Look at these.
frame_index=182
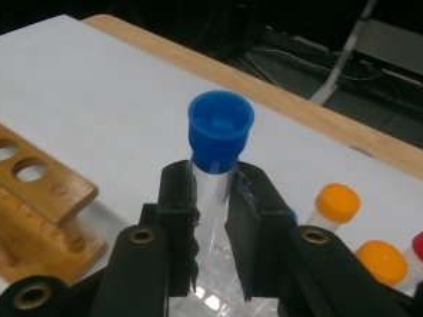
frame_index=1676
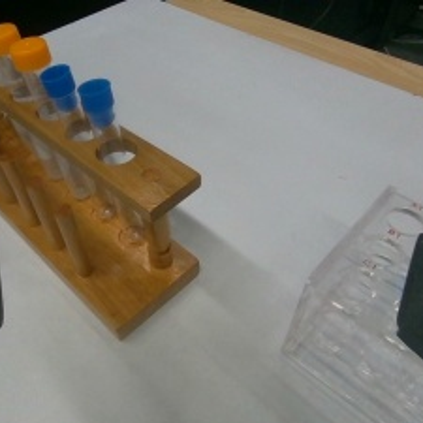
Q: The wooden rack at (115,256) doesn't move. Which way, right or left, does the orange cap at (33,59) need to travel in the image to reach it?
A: right
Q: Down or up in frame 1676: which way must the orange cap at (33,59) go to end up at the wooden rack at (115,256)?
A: down
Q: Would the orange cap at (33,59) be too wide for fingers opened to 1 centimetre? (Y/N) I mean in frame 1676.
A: Y
